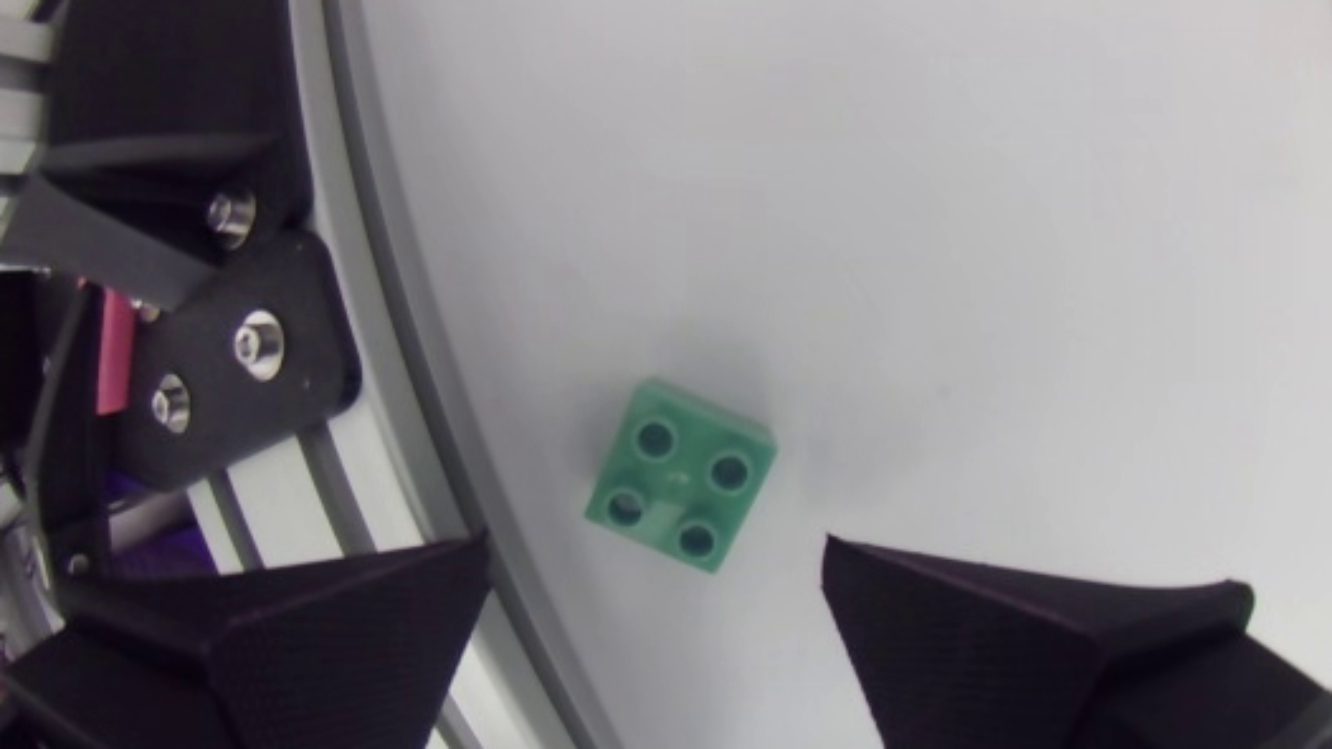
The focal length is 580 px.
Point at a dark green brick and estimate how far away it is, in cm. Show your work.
Pixel: (695, 454)
Opposite edges: (651, 545), (713, 406)
Size in pixels = √((713 − 651)² + (545 − 406)²) = 152 px
Actual size ≈ 3.2 cm
Distance from the camera = focal length × actual size ÷ size in pixels = 580 × 3.2 ÷ 152 = 12.2 cm
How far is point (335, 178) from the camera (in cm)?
10.4
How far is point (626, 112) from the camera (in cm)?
12.6
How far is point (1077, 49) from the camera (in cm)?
10.6
